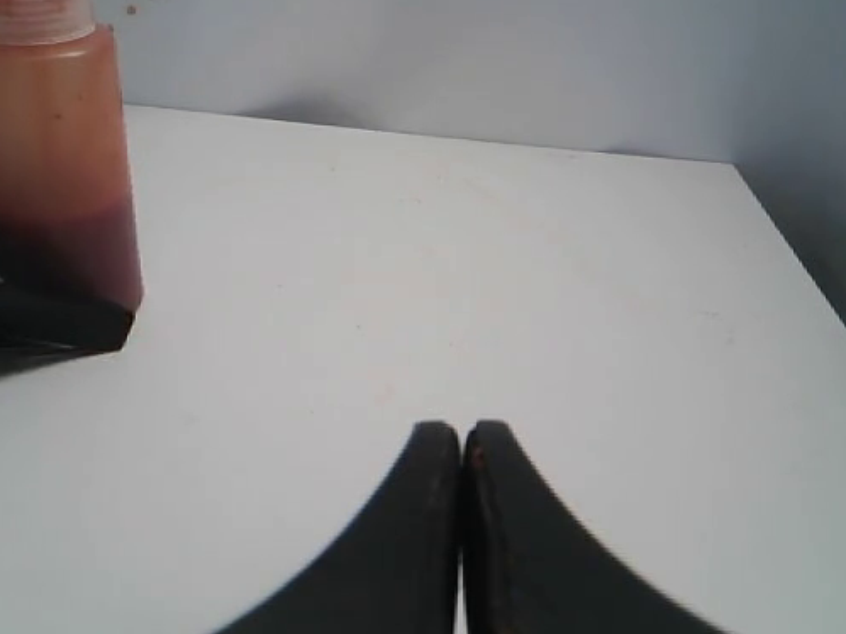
**Compute the up-down displacement of the bottle near [44, 141] from the gripper's pointing axis in the end effector's frame.**
Up: 0.4 cm.

**Is the bottle near [44, 141] on the left or right of the gripper as seen in the photo?**
Left.

**After going 40 cm forward, am I still short of the bottle near [44, 141]?**
No.

